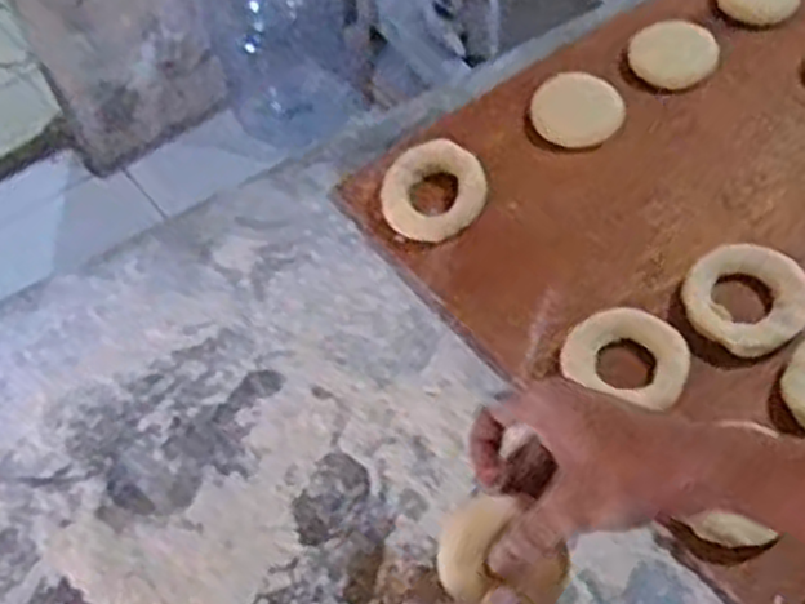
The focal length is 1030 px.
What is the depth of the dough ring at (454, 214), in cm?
71.5
